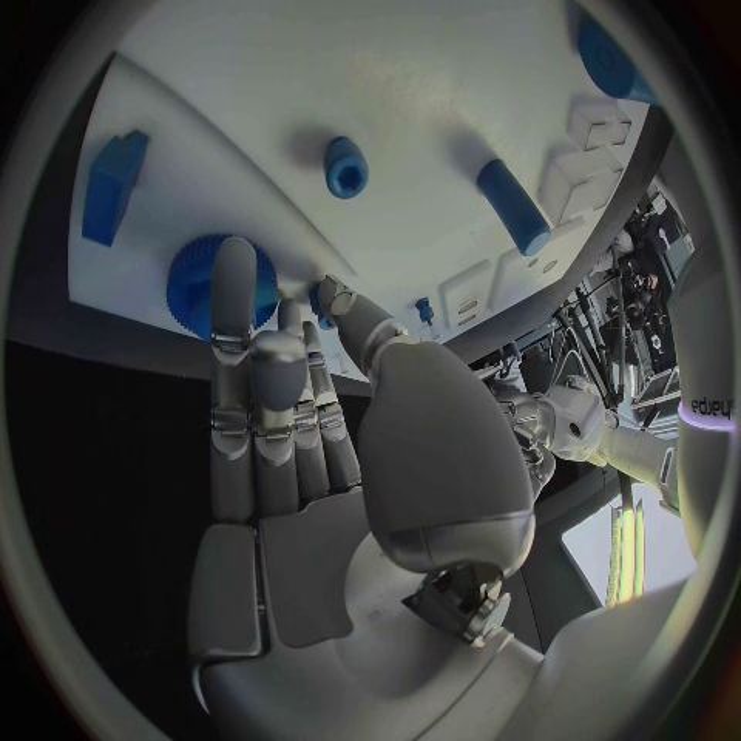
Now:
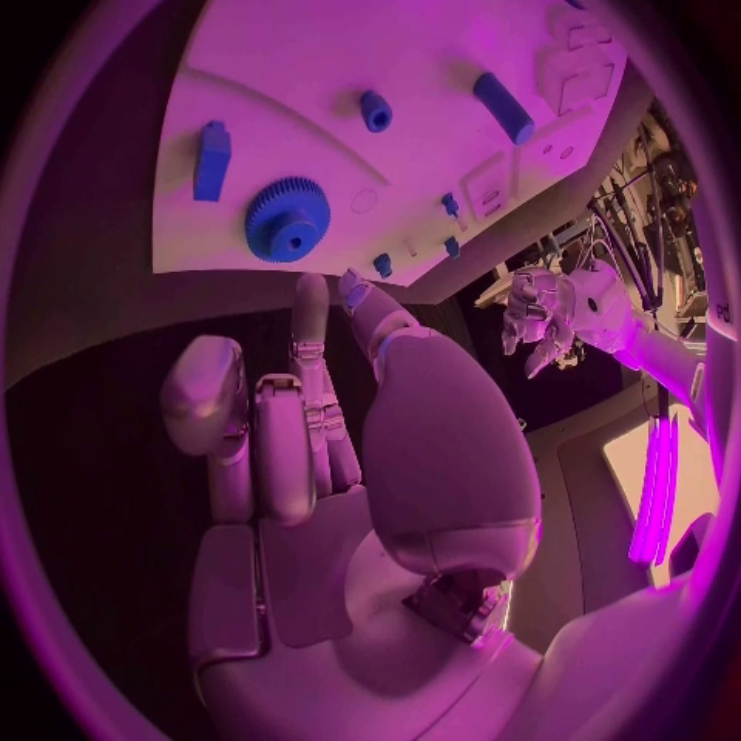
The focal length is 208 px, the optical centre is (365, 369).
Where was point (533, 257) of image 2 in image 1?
[493, 358]
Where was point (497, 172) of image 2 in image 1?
[480, 280]
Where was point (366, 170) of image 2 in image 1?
[326, 250]
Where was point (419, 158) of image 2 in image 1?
[395, 249]
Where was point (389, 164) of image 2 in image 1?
[356, 249]
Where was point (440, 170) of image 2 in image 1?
[418, 269]
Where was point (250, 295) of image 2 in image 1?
[180, 361]
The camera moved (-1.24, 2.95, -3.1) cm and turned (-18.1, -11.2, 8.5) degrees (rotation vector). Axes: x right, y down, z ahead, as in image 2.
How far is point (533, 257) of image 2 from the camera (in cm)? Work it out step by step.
Match in image 1: (493, 358)
Lens distortion: too large to triangulate
Depth by eye ~ 127.2 cm
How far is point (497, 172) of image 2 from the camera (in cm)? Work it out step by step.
Match in image 1: (480, 280)
Lens distortion: too large to triangulate
Depth by eye ~ 14.6 cm
